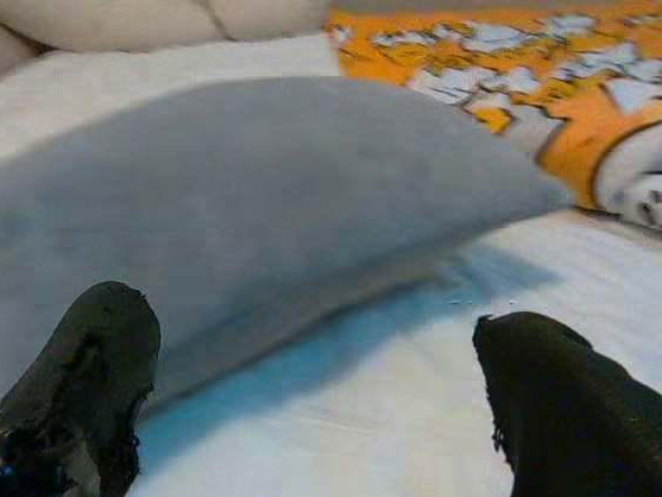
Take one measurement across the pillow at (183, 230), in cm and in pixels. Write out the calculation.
Physical size ≈ 16.0 cm
Endpoints: (127, 112), (245, 362)
Apparent size = √((245 − 127)² + (362 − 112)²) = 276 px
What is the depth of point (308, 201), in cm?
25.1
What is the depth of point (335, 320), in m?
0.35
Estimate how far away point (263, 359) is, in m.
0.33
